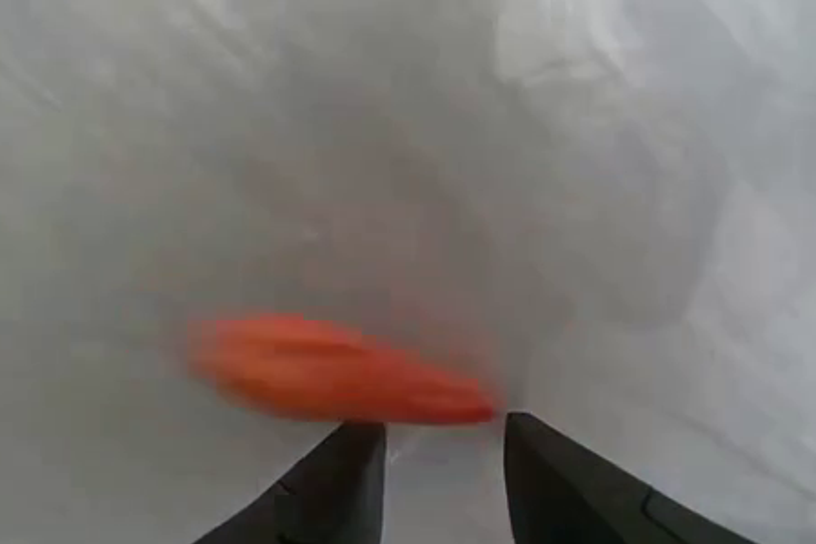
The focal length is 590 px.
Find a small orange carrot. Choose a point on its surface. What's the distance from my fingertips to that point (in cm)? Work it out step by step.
Where the fingertips would meet: pixel (449, 432), depth ≈ 10.9 cm
Small orange carrot: pixel (295, 364), depth ≈ 10.4 cm
Forward = object depth - fingertip depth = 10.4 - 10.9 = -0.5 cm
Right of the fingertips ≈ -2.8 cm
Down from the fingertips ≈ -1.3 cm
Distance = sqrt(forward^2 + right^2 + down^2) = sqrt((-0.5)^2 + (-2.8)^2 + (-1.3)^2) = 3.1 cm
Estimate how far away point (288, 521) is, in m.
0.064
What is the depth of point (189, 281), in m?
0.098
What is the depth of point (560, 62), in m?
0.085
